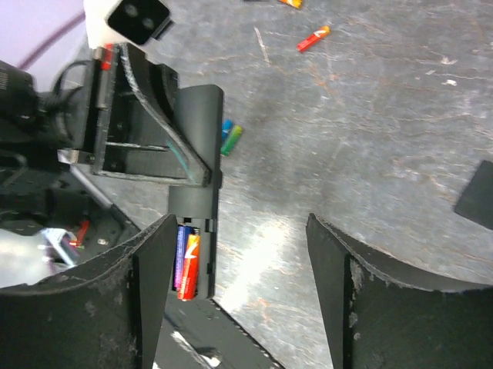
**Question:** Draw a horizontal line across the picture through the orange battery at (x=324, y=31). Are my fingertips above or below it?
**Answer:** below

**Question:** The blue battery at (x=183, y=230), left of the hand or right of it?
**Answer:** left

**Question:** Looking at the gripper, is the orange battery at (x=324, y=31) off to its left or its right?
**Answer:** right

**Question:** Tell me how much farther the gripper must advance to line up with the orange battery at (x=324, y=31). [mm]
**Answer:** 300 millimeters

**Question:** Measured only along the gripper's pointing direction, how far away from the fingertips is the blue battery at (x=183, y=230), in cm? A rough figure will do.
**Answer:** 3 centimeters

